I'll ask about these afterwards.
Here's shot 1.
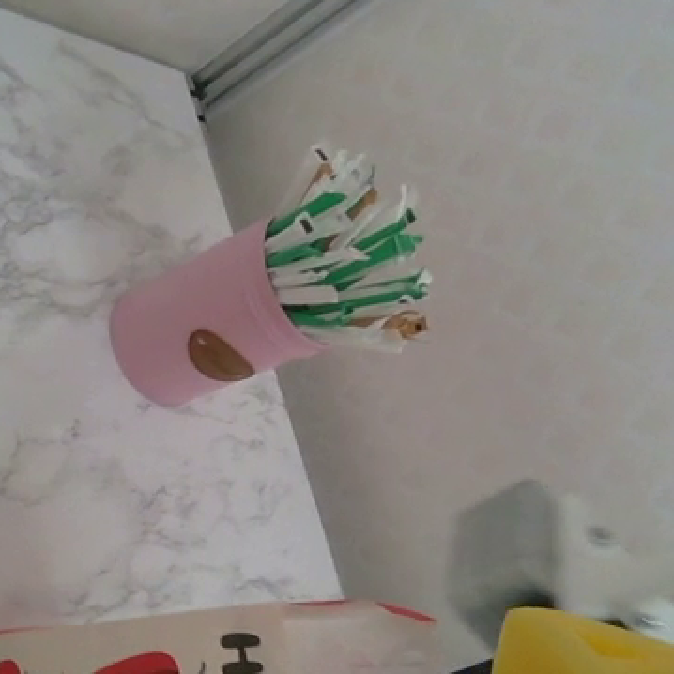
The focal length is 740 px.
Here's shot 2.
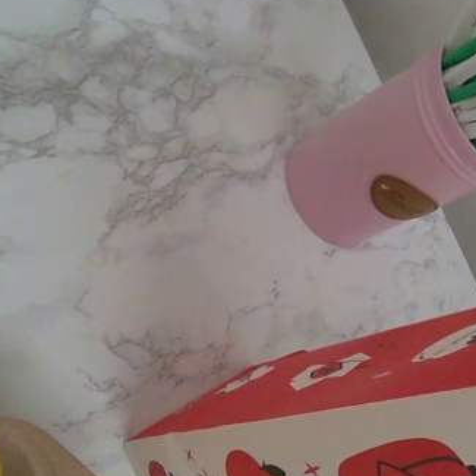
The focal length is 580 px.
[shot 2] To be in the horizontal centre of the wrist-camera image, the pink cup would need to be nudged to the left.
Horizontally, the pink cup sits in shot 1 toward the left.
